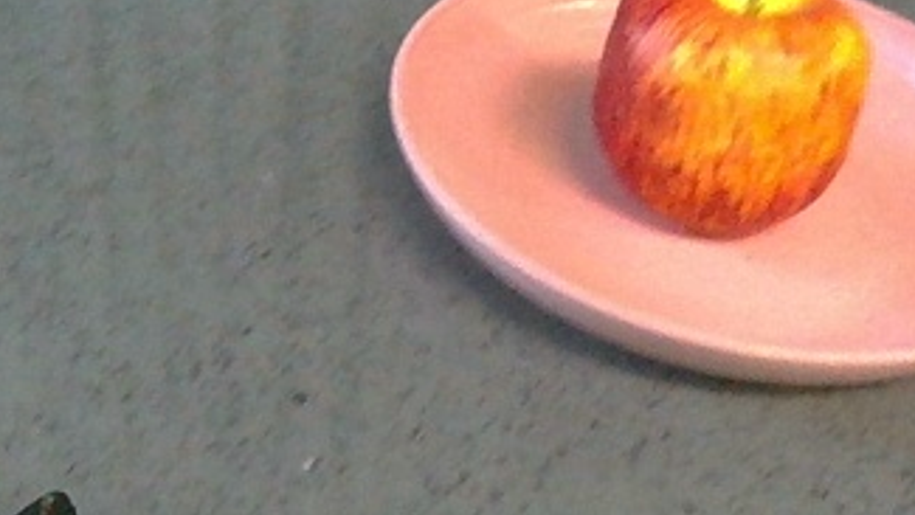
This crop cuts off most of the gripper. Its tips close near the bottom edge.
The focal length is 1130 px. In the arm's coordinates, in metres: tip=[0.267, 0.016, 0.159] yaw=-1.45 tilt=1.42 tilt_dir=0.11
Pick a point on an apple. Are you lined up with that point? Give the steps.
Apple: at (733, 94)
Spot straight below the gripper: below the image
Error right in the image ≈ 0.067 m
Error up in the image ≈ 0.173 m
Image right, in the arm's axes = (cos(yaw), sin(yaw)) = (cos(-1.45), sin(-1.45)) = (0.121, -0.993)
Image up, in the arm's axes = (-sin(yaw), cos(yaw)) = (0.993, 0.121)
Move = error right × image right + error up × image up = 0.067 × (0.121, -0.993) + 0.173 × (0.993, 0.121) = (0.180, -0.046) m
New position = tip + move = (0.267, 0.016) + (0.180, -0.046) = (0.447, -0.030) m
Distance to move = √(0.180² + (-0.046)²) = 0.186 m
Lined up (within 0.02 m)? 0.186 ≥ 0.02, so no
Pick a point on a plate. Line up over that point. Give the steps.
Plate: at (494, 119)
Spot straight below the gripper: below the image
Error right in the image ≈ 0.018 m
Error up in the image ≈ 0.229 m
Image right, in the arm's axes = (cos(yaw), sin(yaw)) = (cos(-1.45), sin(-1.45)) = (0.121, -0.993)
Image up, in the arm's axes = (-sin(yaw), cos(yaw)) = (0.993, 0.121)
Move = error right × image right + error up × image up = 0.018 × (0.121, -0.993) + 0.229 × (0.993, 0.121) = (0.230, 0.010) m
New position = tip + move = (0.267, 0.016) + (0.230, 0.010) = (0.497, 0.026) m
Distance to move = √(0.230² + 0.010²) = 0.230 m
Lined up before the move (within 0.02 m)? 0.230 ≥ 0.02, so no
